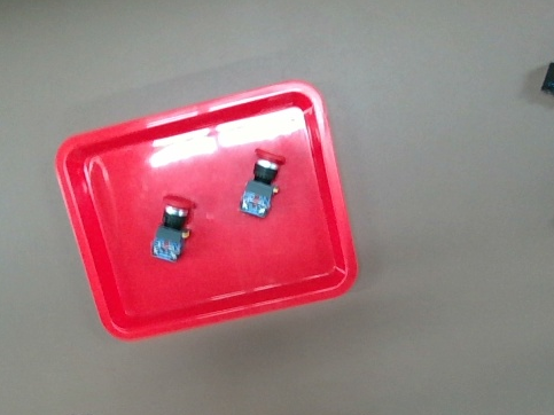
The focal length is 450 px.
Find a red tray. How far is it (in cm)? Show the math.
Position in the image: (246, 265)
Edges: (79, 245), (340, 182)
Size in pixels = √((340 - 79)² + (245 - 182)²) = 268 px
True size ≈ 32.9 cm
Depth = focal length × true size / size in pixels = 450 × 32.9 / 268 = 55.2 cm
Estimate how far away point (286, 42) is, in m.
0.528
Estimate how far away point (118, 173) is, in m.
0.560
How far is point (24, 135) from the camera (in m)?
0.558
